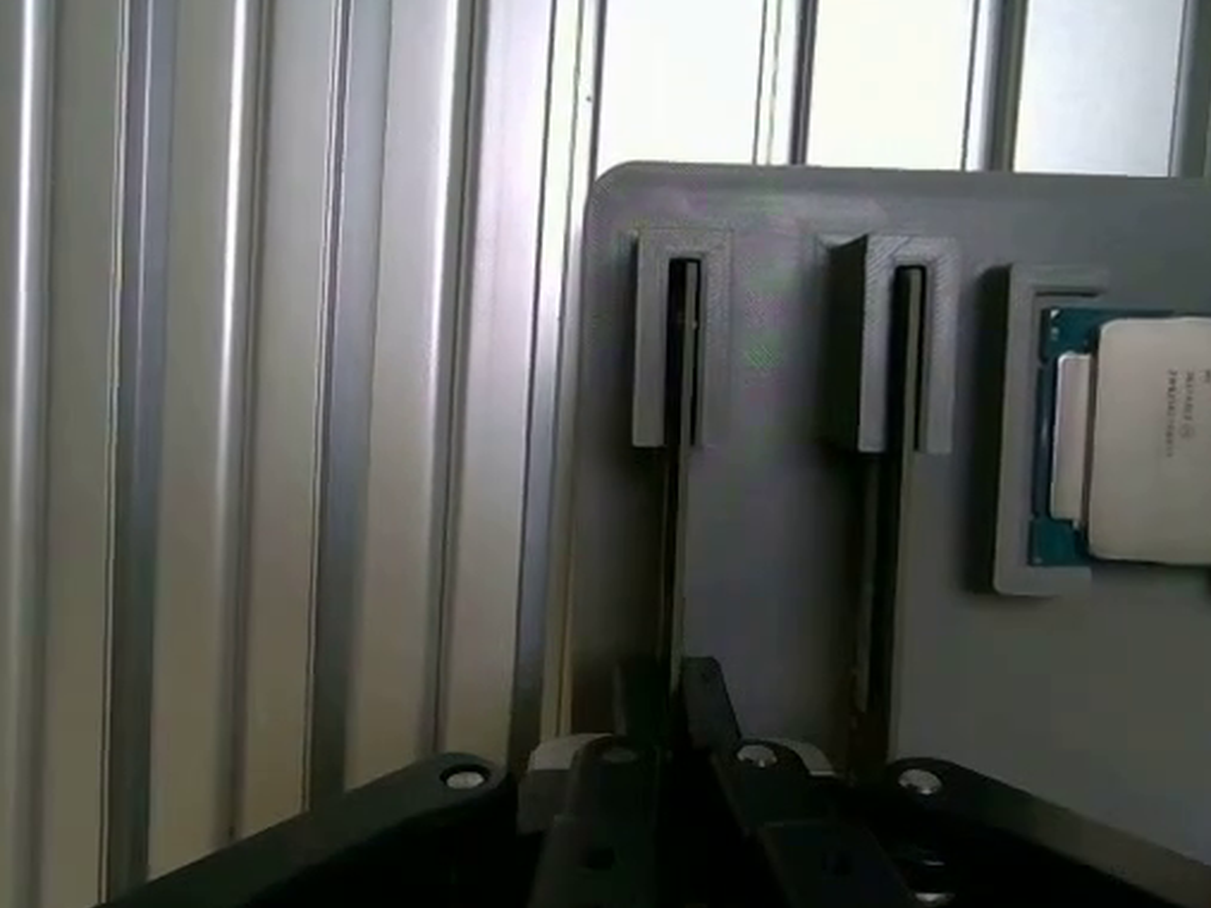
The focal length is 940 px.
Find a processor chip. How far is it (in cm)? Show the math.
Position in the image: (1190, 428)
Opposite edges: (1184, 564), (1192, 318)
Apparent size = sqrt((1192 - 1184)**2 + (564 - 318)**2) = 246 px
Physical size ~ 4.2 cm
Distance from the camera = focal length * physical size / apparent size = 940 * 4.2 / 246 = 16.0 cm
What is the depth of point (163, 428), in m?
0.180
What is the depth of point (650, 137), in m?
0.176
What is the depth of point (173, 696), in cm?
18.2
